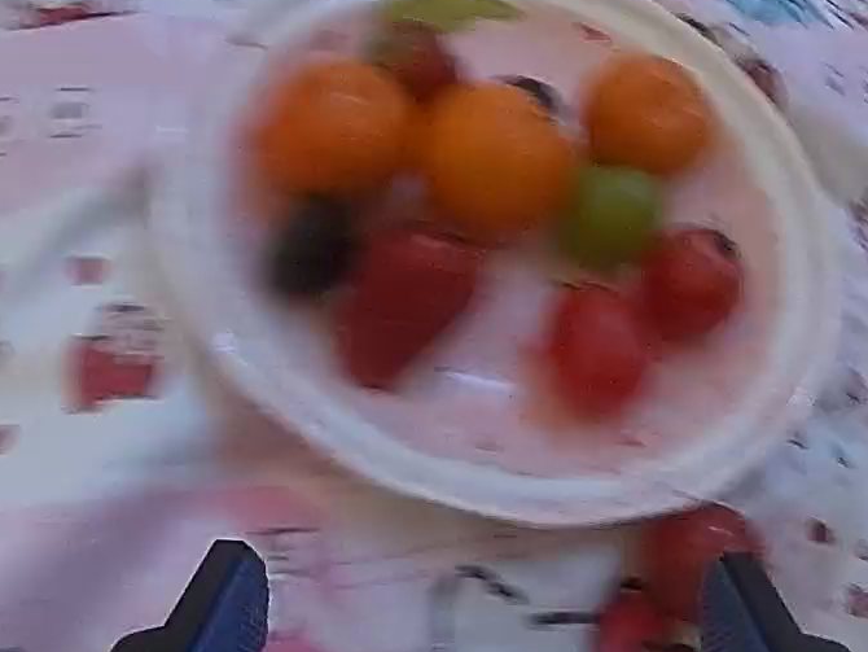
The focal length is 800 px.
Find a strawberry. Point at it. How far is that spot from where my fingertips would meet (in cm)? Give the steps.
Where the fingertips would meet: at (479, 565), depth ≈ 13.1 cm
Strawberry: at (421, 276), depth ≈ 19.2 cm
Forward = object depth - fingertip depth = 19.2 - 13.1 = 6.1 cm
Right of the fingertips ≈ -1.4 cm
Down from the fingertips ≈ -5.4 cm
Straight-line distance = sqrt(forward^2 + right^2 + down^2) = sqrt(6.1^2 + (-1.4)^2 + (-5.4)^2) = 8.3 cm
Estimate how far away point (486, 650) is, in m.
0.18
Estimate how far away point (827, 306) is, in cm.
22.0
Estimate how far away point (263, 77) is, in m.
0.22
